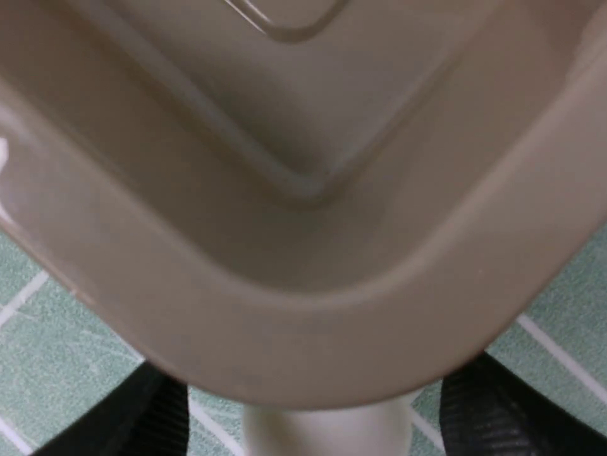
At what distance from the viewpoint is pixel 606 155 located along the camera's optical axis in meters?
0.069

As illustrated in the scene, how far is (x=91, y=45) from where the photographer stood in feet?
0.496

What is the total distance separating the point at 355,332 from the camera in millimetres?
67

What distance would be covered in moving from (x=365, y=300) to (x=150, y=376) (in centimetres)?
4.9

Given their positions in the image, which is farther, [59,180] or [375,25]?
[375,25]

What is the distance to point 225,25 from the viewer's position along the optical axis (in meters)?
0.160

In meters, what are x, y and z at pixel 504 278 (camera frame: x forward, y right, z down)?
(0.067, 0.023, 0.006)

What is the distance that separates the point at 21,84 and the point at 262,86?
90 mm

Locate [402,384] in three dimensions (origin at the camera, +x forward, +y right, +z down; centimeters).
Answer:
(6.7, 1.2, 1.8)

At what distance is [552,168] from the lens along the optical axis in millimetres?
69

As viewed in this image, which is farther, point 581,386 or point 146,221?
point 581,386

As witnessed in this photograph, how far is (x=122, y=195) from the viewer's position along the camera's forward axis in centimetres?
6.8

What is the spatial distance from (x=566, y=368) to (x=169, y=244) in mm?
128

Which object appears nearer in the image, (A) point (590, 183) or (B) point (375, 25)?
(A) point (590, 183)

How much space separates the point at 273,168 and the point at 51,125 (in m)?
0.088

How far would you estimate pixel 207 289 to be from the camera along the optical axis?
6.7cm

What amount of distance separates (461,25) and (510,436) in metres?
0.114

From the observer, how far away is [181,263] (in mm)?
67

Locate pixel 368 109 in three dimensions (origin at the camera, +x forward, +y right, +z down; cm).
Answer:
(15.7, 1.8, -3.2)

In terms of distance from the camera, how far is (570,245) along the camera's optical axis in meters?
0.068
